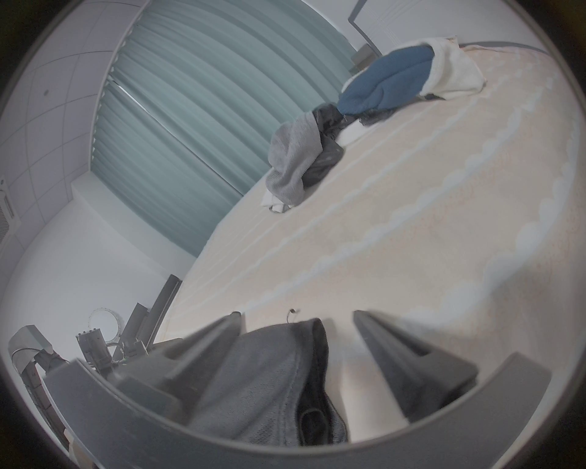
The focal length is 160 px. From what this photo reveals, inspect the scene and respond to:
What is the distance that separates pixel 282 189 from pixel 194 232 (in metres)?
2.257

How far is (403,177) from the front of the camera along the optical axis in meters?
0.134

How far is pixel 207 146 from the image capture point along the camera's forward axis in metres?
1.310

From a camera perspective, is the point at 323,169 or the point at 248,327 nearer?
the point at 248,327

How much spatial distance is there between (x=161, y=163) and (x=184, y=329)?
6.275 ft

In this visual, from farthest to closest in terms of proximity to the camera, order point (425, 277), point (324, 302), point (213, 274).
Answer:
point (213, 274) > point (324, 302) > point (425, 277)

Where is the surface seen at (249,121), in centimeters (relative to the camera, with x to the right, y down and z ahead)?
(-37.9, -98.9, 117.2)

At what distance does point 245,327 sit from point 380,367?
164 millimetres

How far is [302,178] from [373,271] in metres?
0.217

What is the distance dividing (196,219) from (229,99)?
1.463 metres

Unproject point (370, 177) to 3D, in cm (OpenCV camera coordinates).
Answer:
(9.6, -7.2, 17.8)

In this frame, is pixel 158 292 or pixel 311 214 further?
pixel 158 292

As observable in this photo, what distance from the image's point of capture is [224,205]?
5.676 feet

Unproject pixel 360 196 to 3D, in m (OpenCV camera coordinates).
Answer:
(0.077, -0.044, 0.169)

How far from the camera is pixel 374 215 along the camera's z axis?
5.43 inches

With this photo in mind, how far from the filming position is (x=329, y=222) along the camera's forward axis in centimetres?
18.4

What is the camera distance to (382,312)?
0.278ft

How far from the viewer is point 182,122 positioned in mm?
1133

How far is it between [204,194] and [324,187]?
1.797 meters

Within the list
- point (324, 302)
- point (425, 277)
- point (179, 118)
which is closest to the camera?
point (425, 277)

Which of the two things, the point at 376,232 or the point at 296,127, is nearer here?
the point at 376,232

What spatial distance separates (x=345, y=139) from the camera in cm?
29.8

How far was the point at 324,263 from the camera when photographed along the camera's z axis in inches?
5.90
